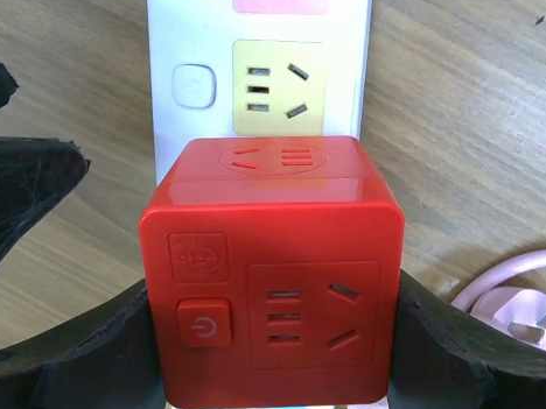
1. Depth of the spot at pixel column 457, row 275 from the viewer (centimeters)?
20.4 centimeters
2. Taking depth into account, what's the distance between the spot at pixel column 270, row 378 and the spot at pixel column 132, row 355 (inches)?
1.3 inches
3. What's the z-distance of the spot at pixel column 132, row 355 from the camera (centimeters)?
10.3 centimeters
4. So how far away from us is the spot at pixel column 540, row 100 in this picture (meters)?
0.176 meters
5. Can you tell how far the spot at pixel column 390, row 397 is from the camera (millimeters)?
123 millimeters
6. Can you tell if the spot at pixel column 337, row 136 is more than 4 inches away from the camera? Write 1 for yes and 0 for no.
1
